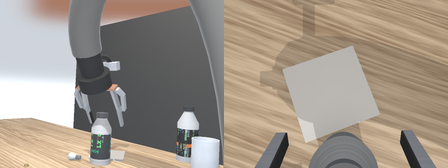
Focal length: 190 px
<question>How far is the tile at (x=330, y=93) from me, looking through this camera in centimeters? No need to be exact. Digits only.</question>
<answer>24</answer>
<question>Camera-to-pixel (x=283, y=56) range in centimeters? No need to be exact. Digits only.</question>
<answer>25</answer>
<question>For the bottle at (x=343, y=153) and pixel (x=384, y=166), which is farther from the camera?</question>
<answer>pixel (x=384, y=166)</answer>
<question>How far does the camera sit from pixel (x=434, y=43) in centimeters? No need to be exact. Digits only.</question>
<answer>25</answer>
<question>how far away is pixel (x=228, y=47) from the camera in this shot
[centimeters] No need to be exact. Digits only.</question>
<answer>26</answer>
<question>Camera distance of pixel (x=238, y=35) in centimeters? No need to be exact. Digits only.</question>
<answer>26</answer>
